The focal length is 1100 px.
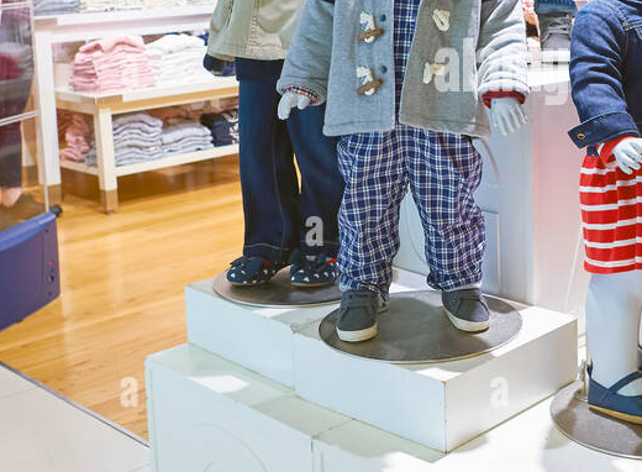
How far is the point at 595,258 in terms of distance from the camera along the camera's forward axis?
2.00 m

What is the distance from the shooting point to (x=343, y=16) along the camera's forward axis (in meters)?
2.22

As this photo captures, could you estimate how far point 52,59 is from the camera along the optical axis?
614 cm

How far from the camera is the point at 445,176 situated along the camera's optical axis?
7.46 feet

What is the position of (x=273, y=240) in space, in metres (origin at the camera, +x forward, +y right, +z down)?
(2.78, -0.11, 0.01)

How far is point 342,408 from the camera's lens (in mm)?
2207

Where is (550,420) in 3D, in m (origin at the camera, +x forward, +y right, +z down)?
(2.08, 0.43, 0.35)

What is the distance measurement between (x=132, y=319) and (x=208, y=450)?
6.67 feet

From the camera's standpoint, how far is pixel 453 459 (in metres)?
1.96

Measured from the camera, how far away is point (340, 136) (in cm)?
238

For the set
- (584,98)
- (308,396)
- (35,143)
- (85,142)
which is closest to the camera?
(584,98)

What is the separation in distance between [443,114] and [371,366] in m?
0.51

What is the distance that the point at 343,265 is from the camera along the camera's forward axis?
2361 mm

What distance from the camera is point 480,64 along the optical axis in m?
2.13

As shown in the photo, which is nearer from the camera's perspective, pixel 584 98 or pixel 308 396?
pixel 584 98

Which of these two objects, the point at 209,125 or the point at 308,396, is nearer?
the point at 308,396

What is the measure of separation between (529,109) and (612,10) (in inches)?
17.2

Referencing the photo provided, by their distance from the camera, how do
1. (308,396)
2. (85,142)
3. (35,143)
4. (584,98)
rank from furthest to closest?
(85,142), (35,143), (308,396), (584,98)

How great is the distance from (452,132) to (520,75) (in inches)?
8.7

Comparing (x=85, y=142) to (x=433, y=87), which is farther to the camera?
(x=85, y=142)

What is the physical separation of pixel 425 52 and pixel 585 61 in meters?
0.37

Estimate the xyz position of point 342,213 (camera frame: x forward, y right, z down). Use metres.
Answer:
(2.38, 0.05, -0.05)

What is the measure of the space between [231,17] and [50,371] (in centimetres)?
172
